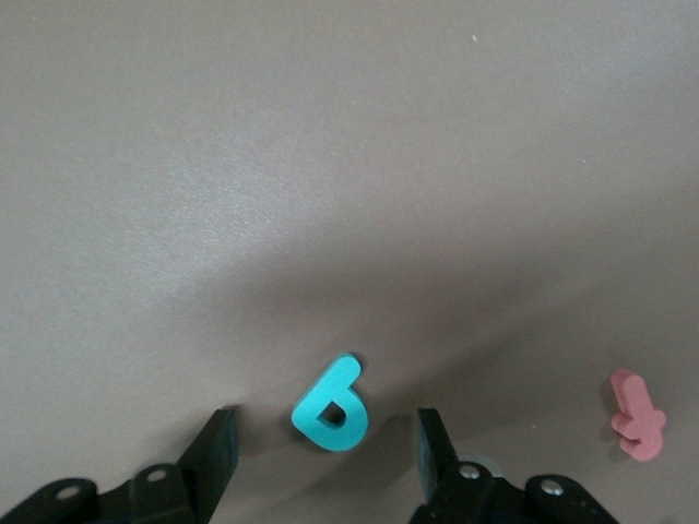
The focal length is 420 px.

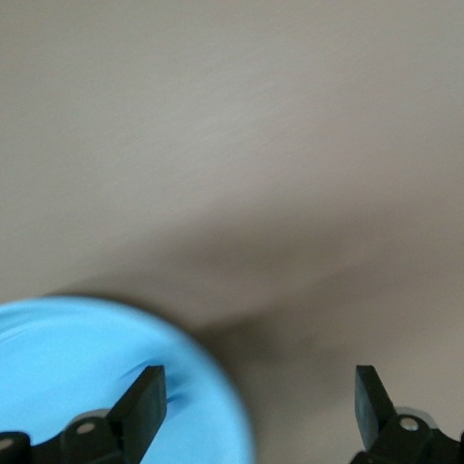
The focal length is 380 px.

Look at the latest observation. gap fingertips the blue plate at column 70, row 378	12 cm
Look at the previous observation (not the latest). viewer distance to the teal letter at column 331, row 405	16 cm
